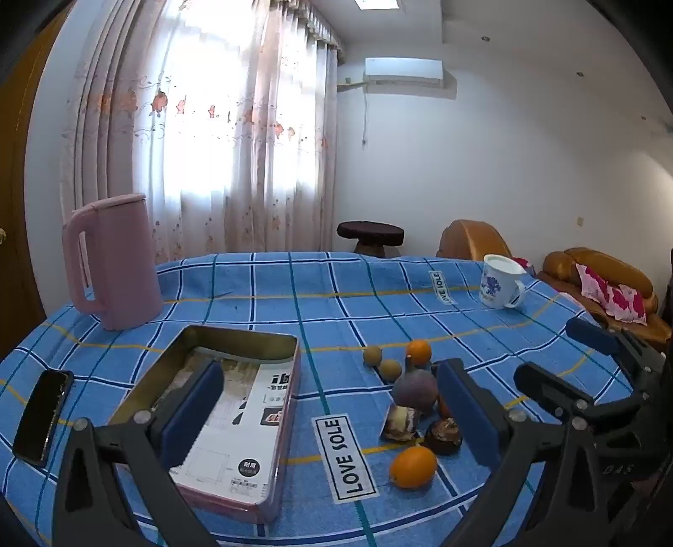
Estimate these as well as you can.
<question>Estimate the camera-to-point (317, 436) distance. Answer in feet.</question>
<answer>0.7 ft</answer>
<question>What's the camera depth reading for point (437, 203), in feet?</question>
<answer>7.6 ft</answer>
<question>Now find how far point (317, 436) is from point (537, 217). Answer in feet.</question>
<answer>9.6 ft</answer>
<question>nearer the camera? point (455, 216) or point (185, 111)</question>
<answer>point (185, 111)</answer>
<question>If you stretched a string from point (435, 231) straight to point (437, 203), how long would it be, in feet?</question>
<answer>0.9 ft</answer>
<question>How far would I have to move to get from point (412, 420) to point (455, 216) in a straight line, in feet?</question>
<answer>8.3 ft</answer>
